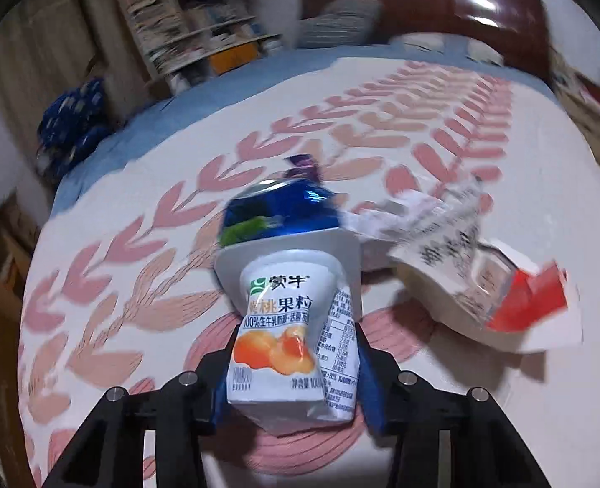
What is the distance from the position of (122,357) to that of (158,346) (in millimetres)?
38

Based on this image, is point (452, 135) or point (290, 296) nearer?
point (290, 296)

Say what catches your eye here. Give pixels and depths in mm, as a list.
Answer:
- yogurt cup (292,336): 82 mm
- bed (87,315): 190 mm

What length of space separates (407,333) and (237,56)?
7.322 ft

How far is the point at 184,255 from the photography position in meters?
0.232

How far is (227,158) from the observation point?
1.191ft

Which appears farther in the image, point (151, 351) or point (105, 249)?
point (105, 249)

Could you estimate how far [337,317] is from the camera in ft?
0.328

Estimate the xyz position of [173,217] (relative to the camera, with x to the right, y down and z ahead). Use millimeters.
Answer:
(-154, -35, 287)

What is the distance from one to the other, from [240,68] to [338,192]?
1455mm

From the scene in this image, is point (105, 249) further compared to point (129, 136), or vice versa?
point (129, 136)

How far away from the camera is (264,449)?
93 mm

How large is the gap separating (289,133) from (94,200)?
415 millimetres

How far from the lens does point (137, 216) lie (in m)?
0.312

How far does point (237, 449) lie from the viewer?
94 mm

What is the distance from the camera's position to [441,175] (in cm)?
24.7

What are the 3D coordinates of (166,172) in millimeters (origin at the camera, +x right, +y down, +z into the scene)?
(-230, -129, 393)

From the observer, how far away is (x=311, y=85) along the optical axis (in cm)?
58.4
